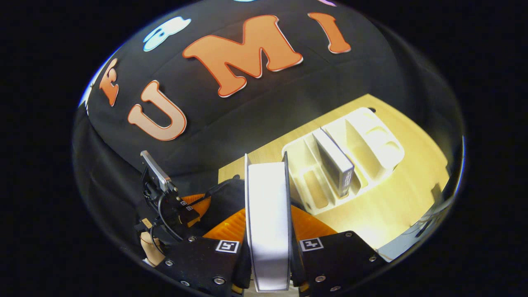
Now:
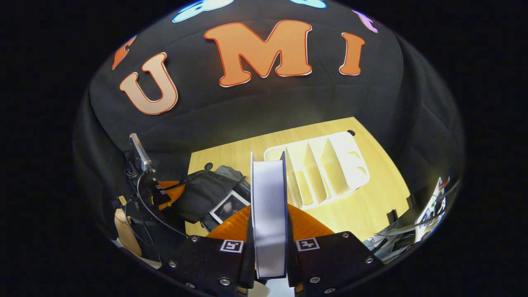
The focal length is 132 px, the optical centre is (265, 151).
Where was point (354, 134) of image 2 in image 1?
[374, 110]
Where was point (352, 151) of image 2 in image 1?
[375, 126]
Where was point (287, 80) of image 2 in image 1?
[283, 73]
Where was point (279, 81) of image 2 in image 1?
[275, 76]
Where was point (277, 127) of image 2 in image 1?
[295, 124]
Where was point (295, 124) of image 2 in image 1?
[312, 116]
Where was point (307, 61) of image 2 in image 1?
[292, 49]
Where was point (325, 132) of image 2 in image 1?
[342, 115]
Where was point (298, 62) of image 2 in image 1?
[285, 53]
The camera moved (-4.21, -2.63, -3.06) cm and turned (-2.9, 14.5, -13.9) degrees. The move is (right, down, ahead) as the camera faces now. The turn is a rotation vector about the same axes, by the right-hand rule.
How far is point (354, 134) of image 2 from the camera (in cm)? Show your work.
Same point in image 1: (374, 110)
Lens distortion: too large to triangulate
Estimated depth ≈ 64.8 cm
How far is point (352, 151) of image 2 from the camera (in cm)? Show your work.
Same point in image 1: (375, 126)
Lens distortion: too large to triangulate
Estimated depth ≈ 41.7 cm
